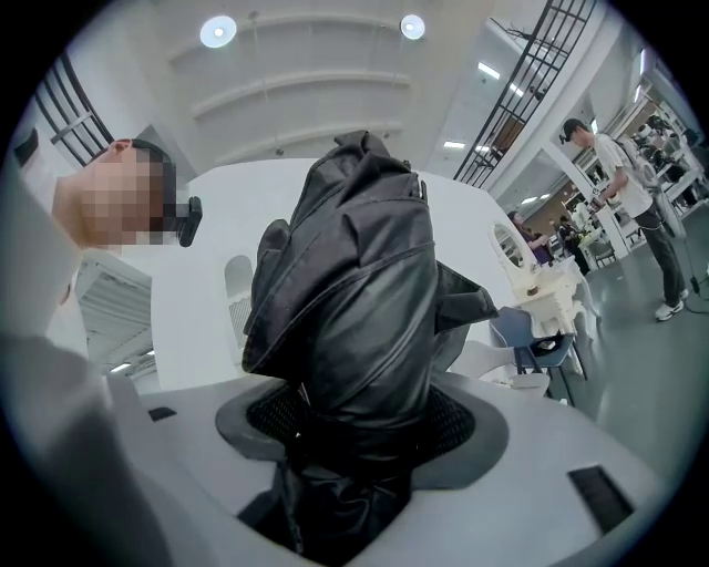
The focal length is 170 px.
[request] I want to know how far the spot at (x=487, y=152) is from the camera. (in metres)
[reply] 2.81 m.
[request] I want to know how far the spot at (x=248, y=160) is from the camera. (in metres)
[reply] 3.11 m.
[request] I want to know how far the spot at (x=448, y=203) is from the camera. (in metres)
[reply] 1.58 m.
